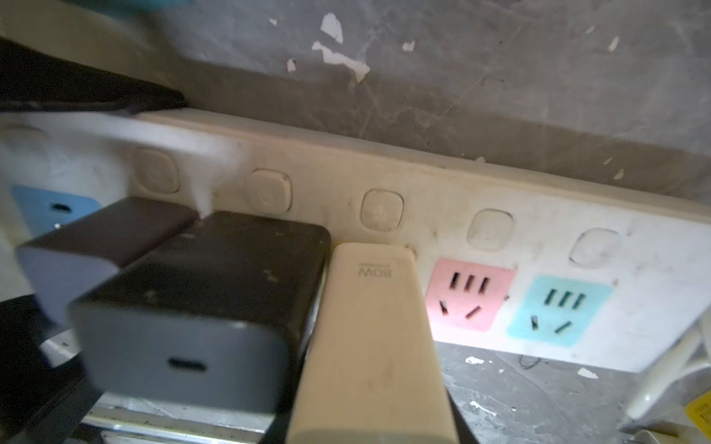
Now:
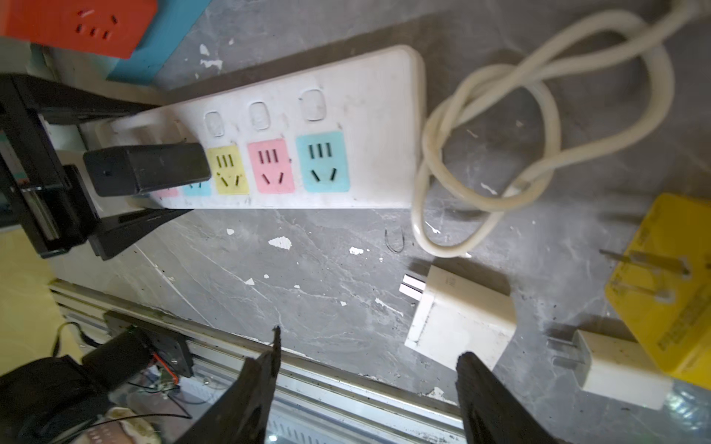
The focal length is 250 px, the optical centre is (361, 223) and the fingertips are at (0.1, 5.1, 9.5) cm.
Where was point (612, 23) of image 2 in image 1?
out of view
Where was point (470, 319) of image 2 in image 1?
out of view
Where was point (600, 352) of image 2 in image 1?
out of view
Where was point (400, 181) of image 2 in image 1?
[645, 351]
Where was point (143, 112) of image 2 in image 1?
[164, 116]
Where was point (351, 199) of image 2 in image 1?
[568, 354]
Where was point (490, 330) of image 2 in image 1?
out of view
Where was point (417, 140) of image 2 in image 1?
[692, 319]
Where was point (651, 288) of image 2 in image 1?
out of view
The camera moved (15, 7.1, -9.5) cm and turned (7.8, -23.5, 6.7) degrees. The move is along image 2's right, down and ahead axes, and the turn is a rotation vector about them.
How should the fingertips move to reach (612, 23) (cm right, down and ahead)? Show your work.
Same point in image 1: out of view, so can't triangulate
Depth by eye ~ 11.0 cm
Right of the camera ~ 11.1 cm
Down from the camera ~ -8.3 cm
From the fingertips = (right, down, depth) - fingertips = (11.1, -8.3, 11.0) - (0.1, 5.1, 9.5) = (11.0, -13.4, 1.5) cm
Would the fingertips close on that exact spot? no
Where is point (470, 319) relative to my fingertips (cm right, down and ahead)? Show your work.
Same point in image 1: out of view, so can't triangulate
Depth by eye ~ 15.2 cm
Right of the camera ~ 6.7 cm
Down from the camera ~ 5.5 cm
From the fingertips = (right, down, depth) - fingertips = (6.7, 5.5, 15.2) - (0.1, 5.1, 9.5) = (6.6, 0.4, 5.7) cm
Would the fingertips close on that exact spot? no
